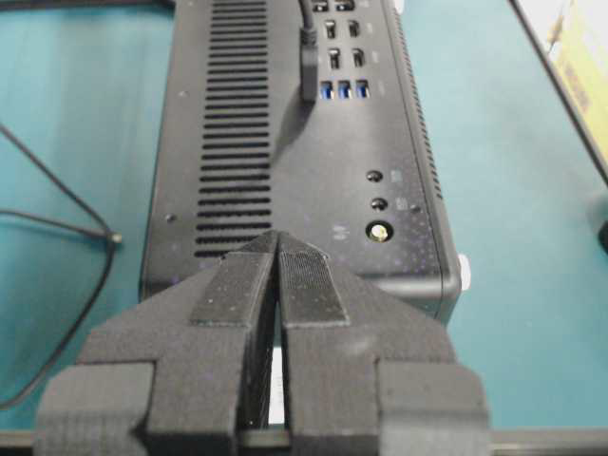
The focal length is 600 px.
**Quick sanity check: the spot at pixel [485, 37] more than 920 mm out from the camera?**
No

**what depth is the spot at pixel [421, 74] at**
59.9 cm

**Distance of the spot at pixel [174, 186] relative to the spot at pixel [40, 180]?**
31.1 cm

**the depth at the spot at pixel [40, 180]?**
50.8 cm

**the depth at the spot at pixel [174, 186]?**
24.6 cm

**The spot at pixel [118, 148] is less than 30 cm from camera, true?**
No

